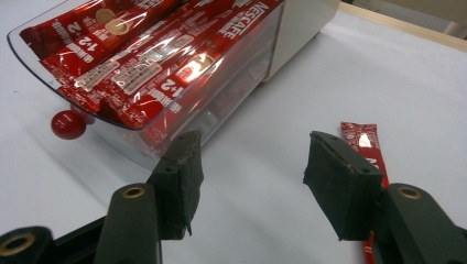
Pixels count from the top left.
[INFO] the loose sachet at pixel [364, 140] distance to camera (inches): 6.8
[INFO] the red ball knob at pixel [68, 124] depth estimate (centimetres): 13.2
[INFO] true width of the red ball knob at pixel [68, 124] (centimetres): 1.7
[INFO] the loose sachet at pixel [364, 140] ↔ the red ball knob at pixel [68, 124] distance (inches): 7.5
